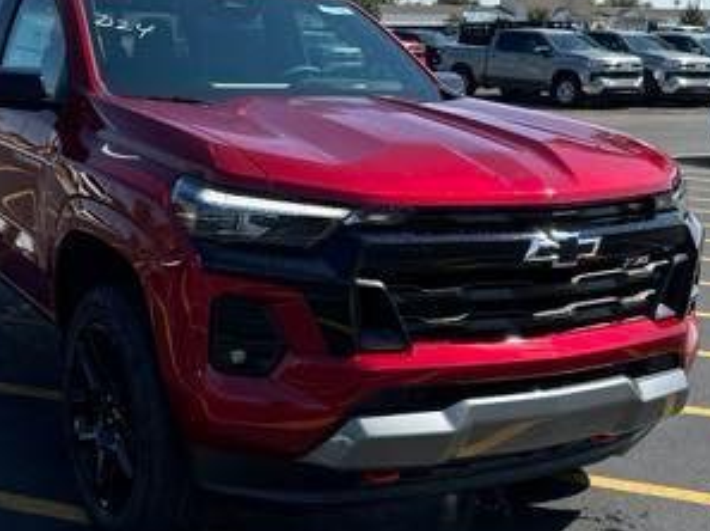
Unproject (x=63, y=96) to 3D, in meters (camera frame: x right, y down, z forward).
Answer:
(-1.04, -0.60, 4.10)

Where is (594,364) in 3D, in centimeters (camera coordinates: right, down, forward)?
(68, 28, 353)

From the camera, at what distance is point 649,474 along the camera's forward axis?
4.84 meters

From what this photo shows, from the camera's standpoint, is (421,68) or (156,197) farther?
(421,68)

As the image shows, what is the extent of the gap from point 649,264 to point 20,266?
2425mm

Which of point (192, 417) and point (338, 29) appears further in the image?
point (338, 29)

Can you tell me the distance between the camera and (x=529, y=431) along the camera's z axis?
3.36 meters

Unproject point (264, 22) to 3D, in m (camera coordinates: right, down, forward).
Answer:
(-0.37, -1.01, 4.83)

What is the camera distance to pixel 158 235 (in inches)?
131

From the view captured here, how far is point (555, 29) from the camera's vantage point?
29174 mm

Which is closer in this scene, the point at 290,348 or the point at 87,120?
the point at 290,348

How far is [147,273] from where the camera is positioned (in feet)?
11.0

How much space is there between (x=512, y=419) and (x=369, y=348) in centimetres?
46

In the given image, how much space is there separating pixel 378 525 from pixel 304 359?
128 centimetres

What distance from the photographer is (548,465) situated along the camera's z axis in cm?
354

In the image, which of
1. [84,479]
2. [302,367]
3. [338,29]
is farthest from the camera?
[338,29]

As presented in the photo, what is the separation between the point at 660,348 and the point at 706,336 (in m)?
3.39

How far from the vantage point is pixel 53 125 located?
13.5ft

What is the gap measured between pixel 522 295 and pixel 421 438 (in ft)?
1.72

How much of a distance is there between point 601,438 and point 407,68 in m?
2.01

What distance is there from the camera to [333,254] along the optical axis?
10.3 feet

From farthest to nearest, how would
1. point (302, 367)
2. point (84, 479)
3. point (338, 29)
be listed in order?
1. point (338, 29)
2. point (84, 479)
3. point (302, 367)

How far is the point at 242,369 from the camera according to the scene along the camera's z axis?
10.4ft
